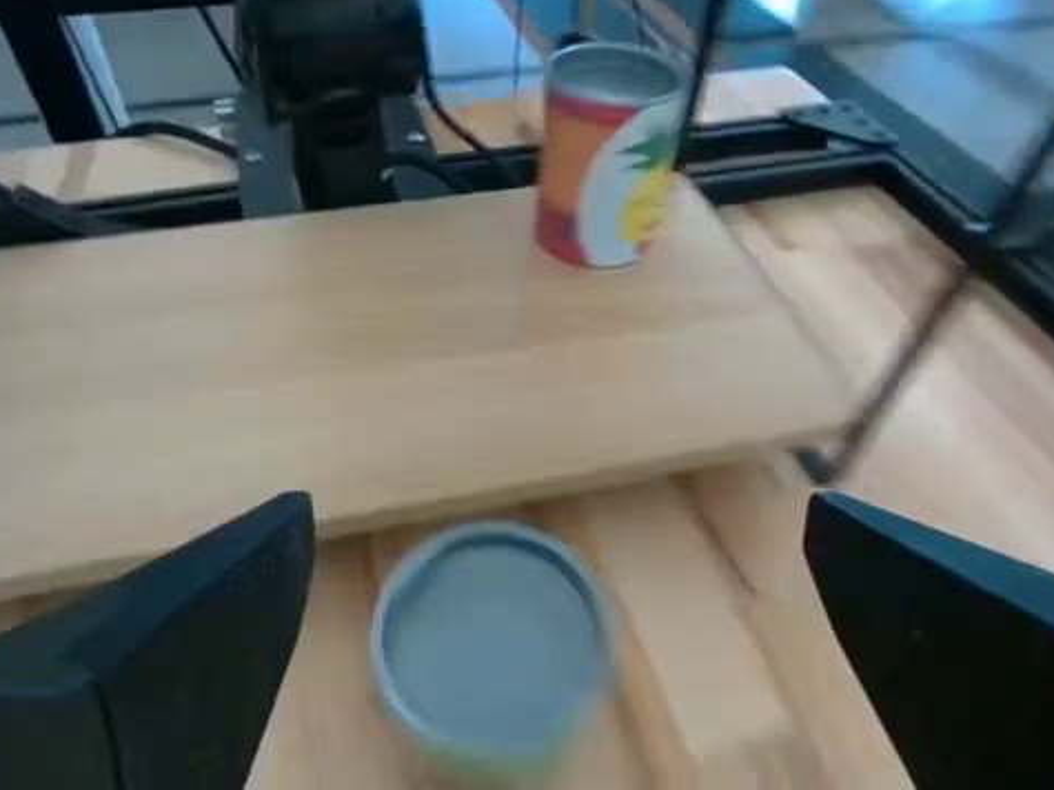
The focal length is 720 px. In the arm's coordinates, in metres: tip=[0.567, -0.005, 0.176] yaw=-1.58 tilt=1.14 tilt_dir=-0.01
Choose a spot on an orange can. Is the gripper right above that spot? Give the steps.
Orange can: at (609, 152)
Where the gripper would land: (541, 735)
Error right in the picture ≈ 0.035 m
Error up in the picture ≈ 0.226 m
Picture right, in the arm's axes = (cos(yaw), sin(yaw)) = (cos(-1.58), sin(-1.58)) = (-0.009, -1.000)
Picture up, in the arm's axes = (-sin(yaw), cos(yaw)) = (1.000, -0.009)
Move = error right · picture right + error up · picture up = 0.035 · (-0.009, -1.000) + 0.226 · (1.000, -0.009) = (0.226, -0.037) m
Goal = tip + move = (0.567, -0.005) + (0.226, -0.037) = (0.793, -0.042) m
Length of the move = √(0.226² + (-0.037)²) = 0.229 m
Lined up (within 0.02 m)? 0.229 ≥ 0.02, so no
